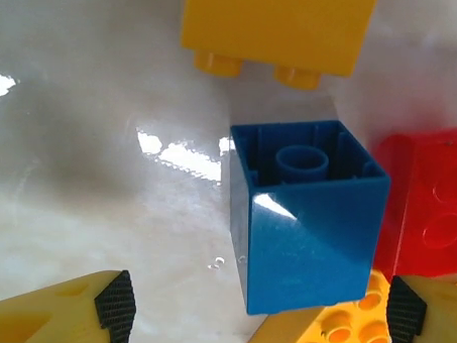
Prompt: Supposing the image were spun a quarter turn four times, would the blue lego located at (x=305, y=215) lie to the left or right of the red lego located at (x=451, y=200)?
Response: left

Prompt: To approach the red lego located at (x=451, y=200), should a gripper at the image's centre head right or left in the picture?
Response: right

